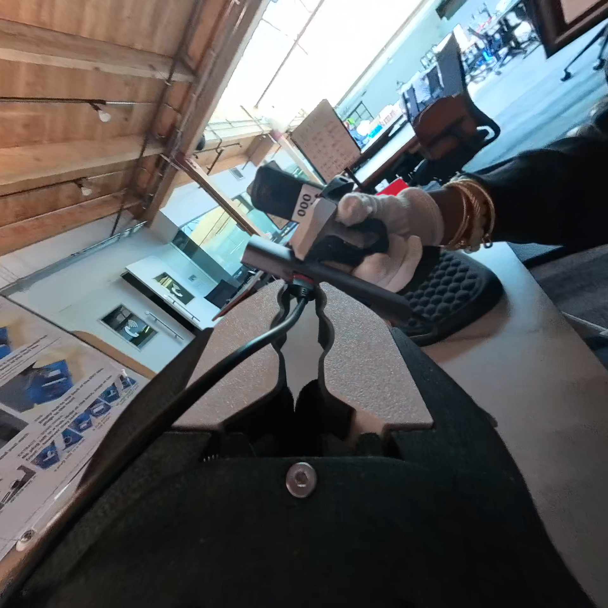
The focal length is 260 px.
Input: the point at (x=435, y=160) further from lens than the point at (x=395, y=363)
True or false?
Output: True
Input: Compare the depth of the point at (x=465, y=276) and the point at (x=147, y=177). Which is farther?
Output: The point at (x=147, y=177)
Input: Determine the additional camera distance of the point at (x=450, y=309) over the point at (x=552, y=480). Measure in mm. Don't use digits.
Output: One hundred thirty-two millimetres
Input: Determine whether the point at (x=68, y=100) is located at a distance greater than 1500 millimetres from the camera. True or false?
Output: True
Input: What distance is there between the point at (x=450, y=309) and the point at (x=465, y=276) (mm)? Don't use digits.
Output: Fifty-one millimetres
